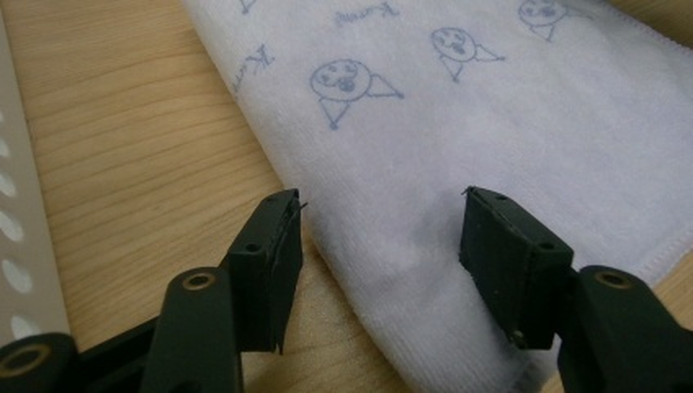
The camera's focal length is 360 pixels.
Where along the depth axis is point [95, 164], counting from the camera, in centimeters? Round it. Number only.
13
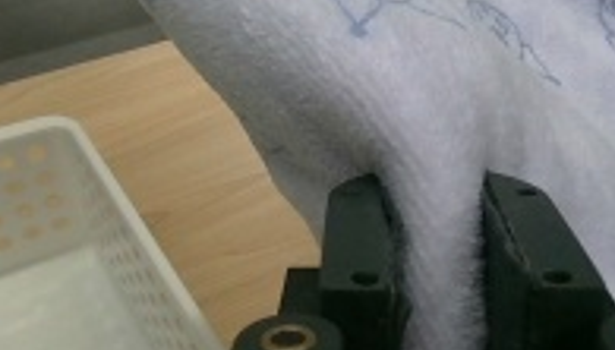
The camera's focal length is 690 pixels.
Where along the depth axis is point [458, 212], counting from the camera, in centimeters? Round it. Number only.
9
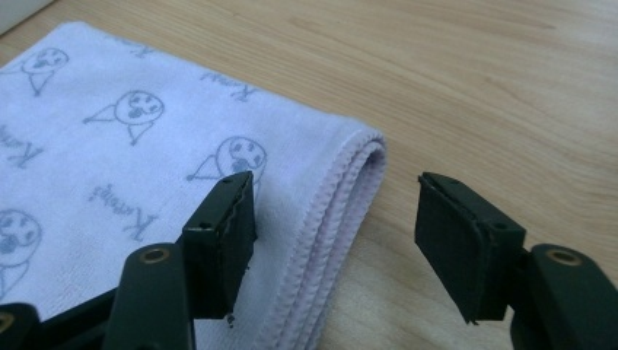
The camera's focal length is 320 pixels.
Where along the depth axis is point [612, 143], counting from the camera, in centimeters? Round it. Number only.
14
